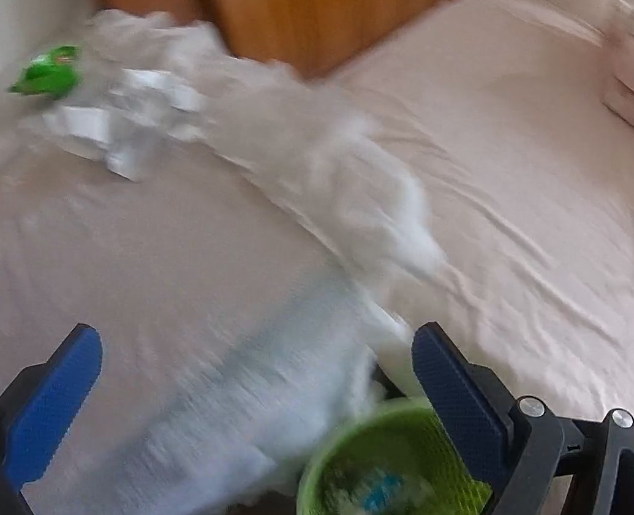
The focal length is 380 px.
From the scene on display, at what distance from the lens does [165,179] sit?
0.259 metres

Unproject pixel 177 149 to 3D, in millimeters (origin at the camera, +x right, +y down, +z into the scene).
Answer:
(-109, -85, 273)

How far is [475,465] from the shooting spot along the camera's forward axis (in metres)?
0.077

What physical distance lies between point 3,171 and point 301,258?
0.313 m

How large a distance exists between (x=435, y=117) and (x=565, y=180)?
313 mm

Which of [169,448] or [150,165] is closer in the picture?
[169,448]

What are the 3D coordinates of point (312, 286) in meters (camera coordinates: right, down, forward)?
(-0.003, 0.018, 0.228)

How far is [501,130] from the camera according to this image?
2.327 feet

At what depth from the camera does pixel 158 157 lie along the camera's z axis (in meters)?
0.270

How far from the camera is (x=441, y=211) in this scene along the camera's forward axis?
612 mm

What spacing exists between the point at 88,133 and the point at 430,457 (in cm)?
68.1

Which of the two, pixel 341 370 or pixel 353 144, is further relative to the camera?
pixel 341 370

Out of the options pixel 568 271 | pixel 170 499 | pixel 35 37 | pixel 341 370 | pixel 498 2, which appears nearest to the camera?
pixel 170 499

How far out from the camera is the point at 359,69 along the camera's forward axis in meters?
0.784

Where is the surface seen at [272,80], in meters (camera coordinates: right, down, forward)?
(-0.032, -0.141, 0.277)

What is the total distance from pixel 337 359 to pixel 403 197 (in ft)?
0.425

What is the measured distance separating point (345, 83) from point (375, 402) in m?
0.631

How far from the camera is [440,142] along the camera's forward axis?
0.685 metres

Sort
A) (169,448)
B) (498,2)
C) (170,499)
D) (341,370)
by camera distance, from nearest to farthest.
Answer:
(169,448) < (170,499) < (341,370) < (498,2)

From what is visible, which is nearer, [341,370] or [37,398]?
[37,398]

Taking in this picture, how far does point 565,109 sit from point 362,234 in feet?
2.883

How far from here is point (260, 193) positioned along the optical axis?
0.250 meters

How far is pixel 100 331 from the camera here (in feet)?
0.673
